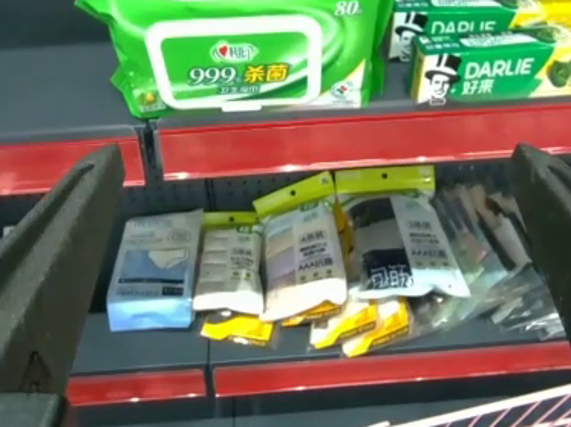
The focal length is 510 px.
the blue tissue pack @ (149, 293) grip opening (cm) = 11.6
closer one (the green wipes pack @ (248, 32), the blue tissue pack @ (149, 293)) = green wipes pack
the blue tissue pack @ (149, 293) major axis length (cm) = 17.3
straight-line distance the green wipes pack @ (248, 32) to the blue tissue pack @ (149, 293) (cm) = 49.7
